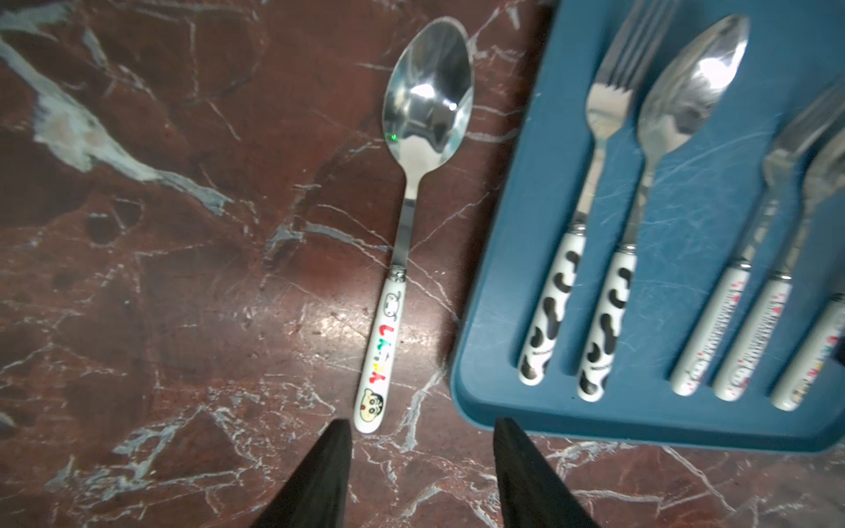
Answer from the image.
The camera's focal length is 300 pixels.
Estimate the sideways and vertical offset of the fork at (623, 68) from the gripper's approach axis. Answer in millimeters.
The gripper should go 93mm right and 101mm up.
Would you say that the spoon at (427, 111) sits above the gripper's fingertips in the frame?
Yes.
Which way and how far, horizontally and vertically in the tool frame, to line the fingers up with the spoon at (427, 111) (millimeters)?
Move the gripper 2mm right and 85mm up.
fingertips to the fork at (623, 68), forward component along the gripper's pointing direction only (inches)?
Approximately 3.8in.
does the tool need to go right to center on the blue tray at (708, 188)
Yes
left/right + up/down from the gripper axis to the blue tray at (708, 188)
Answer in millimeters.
You'd move 161mm right and 48mm up.
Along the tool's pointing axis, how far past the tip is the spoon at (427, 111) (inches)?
The spoon at (427, 111): 2.7in.
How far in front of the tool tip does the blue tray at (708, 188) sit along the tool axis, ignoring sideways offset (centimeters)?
Something like 10.3cm.
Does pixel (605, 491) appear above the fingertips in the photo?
No.
